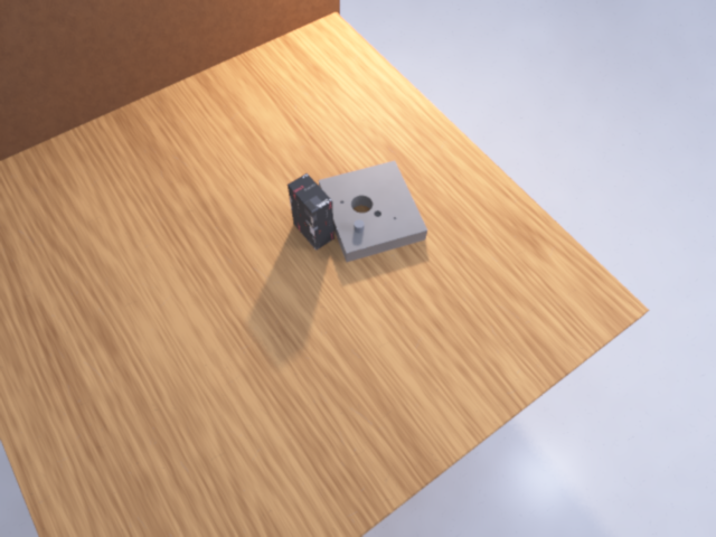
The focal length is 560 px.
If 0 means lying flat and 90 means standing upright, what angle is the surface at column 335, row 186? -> around 0°
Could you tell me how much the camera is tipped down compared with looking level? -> around 61°
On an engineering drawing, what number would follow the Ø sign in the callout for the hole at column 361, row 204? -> around 0.04 m
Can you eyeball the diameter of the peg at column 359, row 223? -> around 0.02 m
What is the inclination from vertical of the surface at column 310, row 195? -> around 90°
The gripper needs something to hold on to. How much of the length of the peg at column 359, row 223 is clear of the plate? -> around 0.02 m
